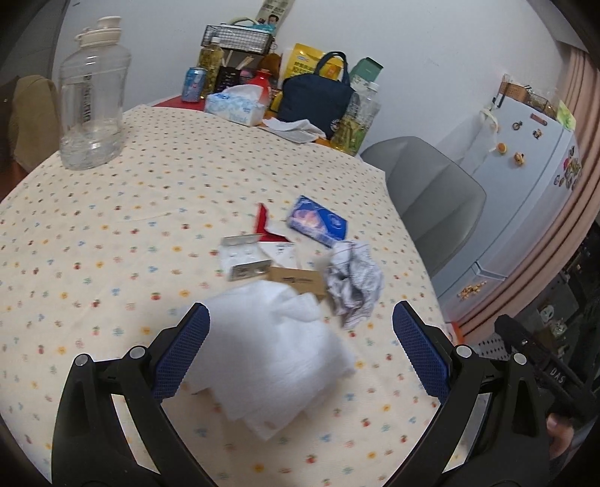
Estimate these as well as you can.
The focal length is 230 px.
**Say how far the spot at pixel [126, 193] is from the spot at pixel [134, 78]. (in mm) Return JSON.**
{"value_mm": 1034}

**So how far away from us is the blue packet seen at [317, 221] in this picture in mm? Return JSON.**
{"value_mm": 279}

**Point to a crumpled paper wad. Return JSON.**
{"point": [354, 279]}

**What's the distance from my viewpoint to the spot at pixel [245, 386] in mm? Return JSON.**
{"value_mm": 110}

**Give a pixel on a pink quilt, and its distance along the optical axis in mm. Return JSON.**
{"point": null, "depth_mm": null}

